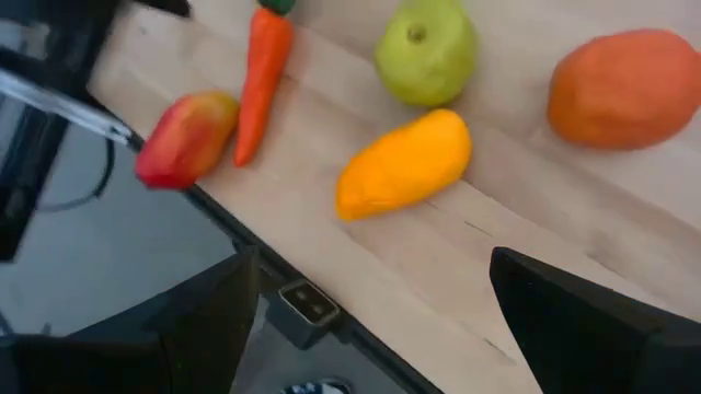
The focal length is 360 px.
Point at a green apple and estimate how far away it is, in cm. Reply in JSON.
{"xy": [427, 45], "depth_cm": 23.5}
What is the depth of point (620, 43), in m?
0.191
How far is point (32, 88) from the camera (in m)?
0.389
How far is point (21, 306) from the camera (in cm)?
200.5
